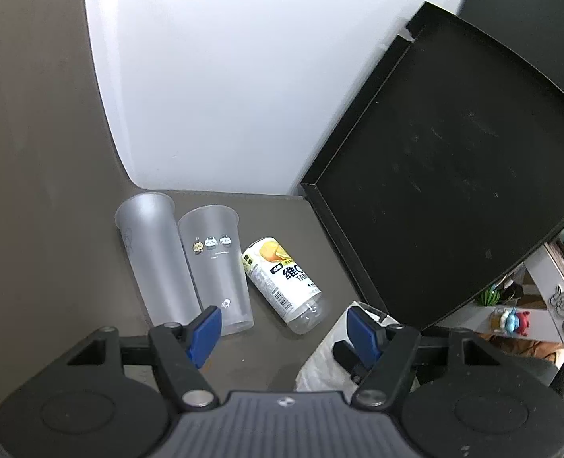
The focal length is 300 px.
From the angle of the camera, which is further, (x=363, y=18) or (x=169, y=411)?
(x=363, y=18)

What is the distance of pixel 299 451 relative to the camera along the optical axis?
0.142ft

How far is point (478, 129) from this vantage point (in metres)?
0.311

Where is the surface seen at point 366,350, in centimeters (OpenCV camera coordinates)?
(3.4, 4.9, 10.9)

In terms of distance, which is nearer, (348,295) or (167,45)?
(167,45)

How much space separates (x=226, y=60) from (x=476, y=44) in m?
0.360

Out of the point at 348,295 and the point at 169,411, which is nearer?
the point at 169,411

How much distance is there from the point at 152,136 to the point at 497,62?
0.529m

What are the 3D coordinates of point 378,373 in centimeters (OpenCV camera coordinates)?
(2.6, 3.8, 6.9)

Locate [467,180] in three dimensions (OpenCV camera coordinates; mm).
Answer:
(243, -66, 332)

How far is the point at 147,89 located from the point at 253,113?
17.2 cm

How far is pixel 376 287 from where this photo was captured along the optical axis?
0.457 metres

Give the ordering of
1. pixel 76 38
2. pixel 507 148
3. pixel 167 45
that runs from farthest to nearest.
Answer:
1. pixel 167 45
2. pixel 507 148
3. pixel 76 38

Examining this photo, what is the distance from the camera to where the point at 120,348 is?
0.079 metres

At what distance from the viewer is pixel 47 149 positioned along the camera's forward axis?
196 millimetres

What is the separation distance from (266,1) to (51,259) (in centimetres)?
39.2

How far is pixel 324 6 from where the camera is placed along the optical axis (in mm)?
330

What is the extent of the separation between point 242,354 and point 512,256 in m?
0.350

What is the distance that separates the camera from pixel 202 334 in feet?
0.369

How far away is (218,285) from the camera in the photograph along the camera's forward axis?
0.330m

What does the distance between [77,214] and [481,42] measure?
21.45 inches

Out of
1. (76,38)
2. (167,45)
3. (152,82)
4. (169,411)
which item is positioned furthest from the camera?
(152,82)

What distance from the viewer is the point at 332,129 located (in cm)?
50.0
